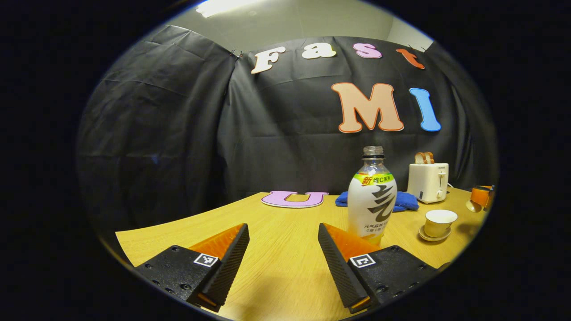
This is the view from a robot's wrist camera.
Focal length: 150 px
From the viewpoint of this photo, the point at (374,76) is 59.6 cm away.
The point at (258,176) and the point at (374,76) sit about 103.3 cm from each other.
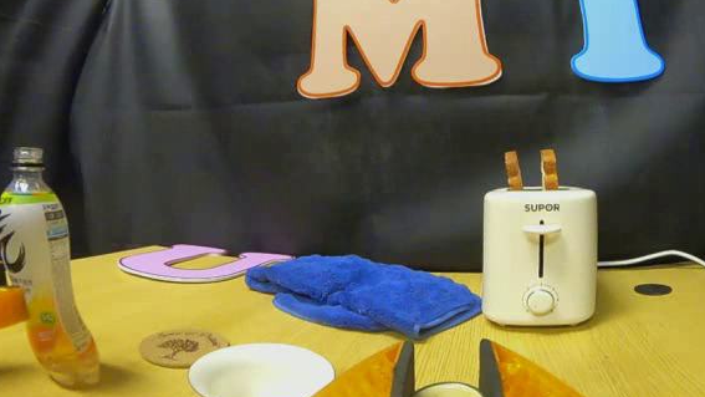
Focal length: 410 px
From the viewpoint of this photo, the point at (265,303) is 57.5 cm away.
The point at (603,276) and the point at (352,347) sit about 45.3 cm from each other.
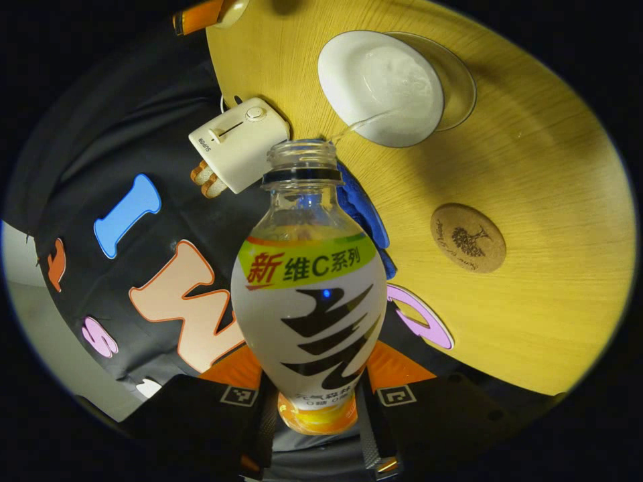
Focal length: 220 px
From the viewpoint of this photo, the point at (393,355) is 9.4 cm away.
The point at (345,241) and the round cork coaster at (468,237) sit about 22.3 cm from each other.
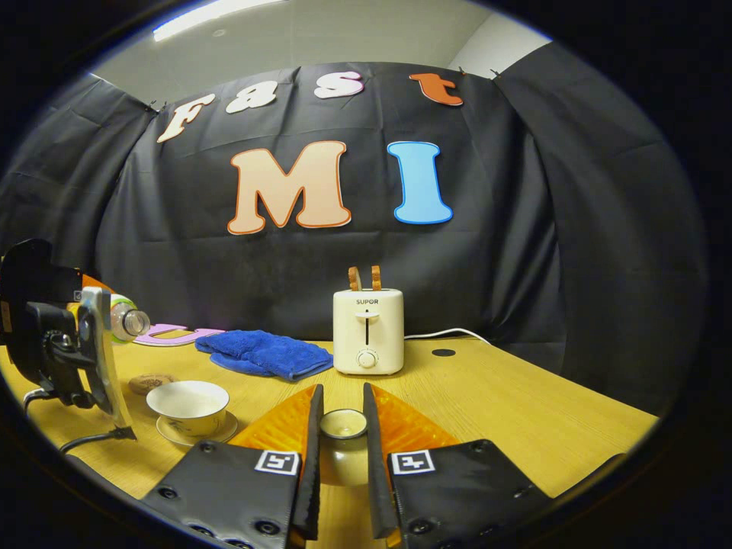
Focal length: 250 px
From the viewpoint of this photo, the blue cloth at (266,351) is 44.8 cm away.
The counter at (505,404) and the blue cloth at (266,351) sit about 44.8 cm from each other.
